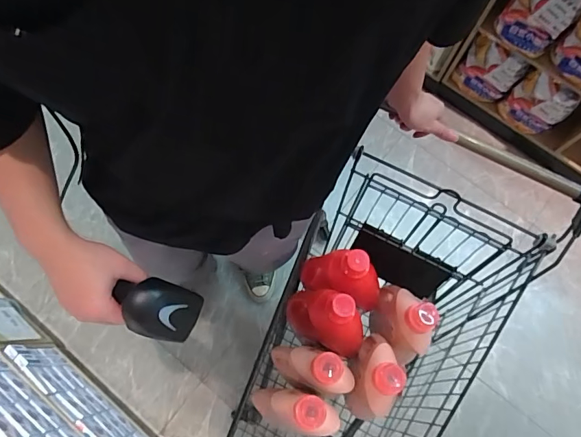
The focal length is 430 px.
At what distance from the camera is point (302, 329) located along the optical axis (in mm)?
1019

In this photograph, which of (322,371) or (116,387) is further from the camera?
(116,387)

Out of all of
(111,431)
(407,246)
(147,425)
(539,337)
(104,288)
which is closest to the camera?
(104,288)

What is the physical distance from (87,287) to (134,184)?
5.19 inches

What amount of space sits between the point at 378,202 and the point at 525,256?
1.021ft

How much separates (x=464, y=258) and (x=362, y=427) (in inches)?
20.33

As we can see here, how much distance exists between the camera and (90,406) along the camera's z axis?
1.27 meters

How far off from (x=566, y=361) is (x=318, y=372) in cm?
131.8

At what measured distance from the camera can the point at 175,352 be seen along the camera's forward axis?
5.176 feet

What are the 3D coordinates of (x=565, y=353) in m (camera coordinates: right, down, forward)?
(1.060, 0.521, 1.660)

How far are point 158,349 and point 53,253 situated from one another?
1205 mm

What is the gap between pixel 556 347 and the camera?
5.472 ft

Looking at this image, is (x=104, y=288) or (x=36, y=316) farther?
(x=36, y=316)

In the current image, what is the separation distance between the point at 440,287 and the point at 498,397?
86.4 centimetres

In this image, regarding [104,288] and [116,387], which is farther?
[116,387]

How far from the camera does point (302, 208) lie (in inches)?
21.66

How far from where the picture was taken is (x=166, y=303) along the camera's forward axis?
0.53 m

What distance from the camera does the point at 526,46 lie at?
1446 millimetres

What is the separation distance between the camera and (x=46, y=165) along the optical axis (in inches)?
19.24

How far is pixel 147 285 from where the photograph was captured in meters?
0.52

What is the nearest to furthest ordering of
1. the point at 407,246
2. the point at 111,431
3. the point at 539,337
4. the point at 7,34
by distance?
the point at 7,34, the point at 407,246, the point at 111,431, the point at 539,337

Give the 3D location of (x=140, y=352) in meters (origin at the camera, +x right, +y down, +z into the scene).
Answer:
(-0.561, 0.502, 1.614)

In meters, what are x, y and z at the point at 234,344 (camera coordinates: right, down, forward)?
(-0.207, 0.470, 1.603)
